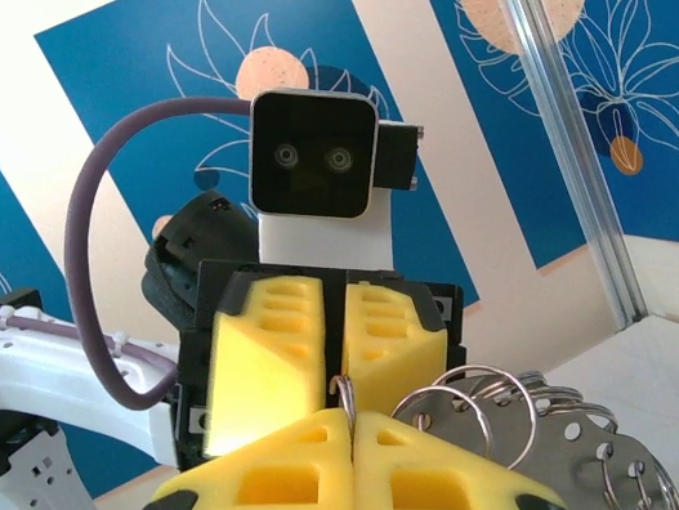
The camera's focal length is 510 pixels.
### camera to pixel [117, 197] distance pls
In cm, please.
70.7 centimetres

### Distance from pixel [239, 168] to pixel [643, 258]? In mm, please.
634 millimetres

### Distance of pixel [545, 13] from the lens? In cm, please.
73.2 centimetres

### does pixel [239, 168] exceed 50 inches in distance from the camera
no

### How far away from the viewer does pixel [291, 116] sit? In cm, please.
16.6 centimetres

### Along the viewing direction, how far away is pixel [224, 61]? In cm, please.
70.4 centimetres

